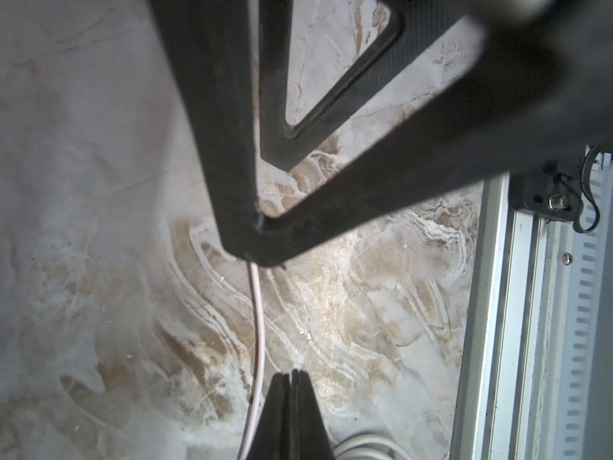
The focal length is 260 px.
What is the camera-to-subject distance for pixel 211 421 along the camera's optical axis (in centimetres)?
14.4

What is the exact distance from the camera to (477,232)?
0.215 meters

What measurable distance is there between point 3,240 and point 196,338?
10.3cm

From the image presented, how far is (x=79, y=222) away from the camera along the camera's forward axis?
12.7 centimetres

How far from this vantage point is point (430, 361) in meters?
0.196

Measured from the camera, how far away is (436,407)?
19.7 centimetres

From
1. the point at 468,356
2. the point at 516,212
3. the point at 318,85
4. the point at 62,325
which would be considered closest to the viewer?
the point at 62,325

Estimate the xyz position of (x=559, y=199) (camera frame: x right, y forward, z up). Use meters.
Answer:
(0.207, 0.227, 0.023)

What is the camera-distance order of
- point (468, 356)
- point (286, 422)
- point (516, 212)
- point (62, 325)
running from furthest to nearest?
point (516, 212) > point (468, 356) > point (62, 325) > point (286, 422)

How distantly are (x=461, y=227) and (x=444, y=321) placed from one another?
0.069 meters

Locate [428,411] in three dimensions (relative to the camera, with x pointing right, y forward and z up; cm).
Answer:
(9.0, 19.4, -12.6)

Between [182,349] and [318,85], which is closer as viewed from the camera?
[182,349]

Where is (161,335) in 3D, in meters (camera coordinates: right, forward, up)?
(-0.081, 0.138, -0.055)

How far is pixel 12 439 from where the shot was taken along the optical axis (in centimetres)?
11.4

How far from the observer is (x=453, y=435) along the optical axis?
7.92 inches

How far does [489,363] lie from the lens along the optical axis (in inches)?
8.43

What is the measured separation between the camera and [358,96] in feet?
0.322

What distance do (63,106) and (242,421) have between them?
18.8 cm

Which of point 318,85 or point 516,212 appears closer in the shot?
point 318,85

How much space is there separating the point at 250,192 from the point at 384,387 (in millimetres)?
183

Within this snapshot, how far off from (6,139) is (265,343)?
164 millimetres

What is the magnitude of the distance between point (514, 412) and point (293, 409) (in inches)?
9.88
